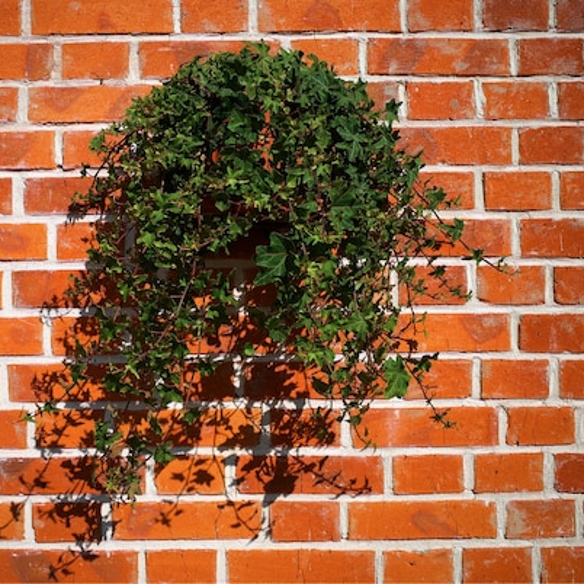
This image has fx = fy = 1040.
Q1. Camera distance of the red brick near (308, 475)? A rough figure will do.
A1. Around 5 ft.

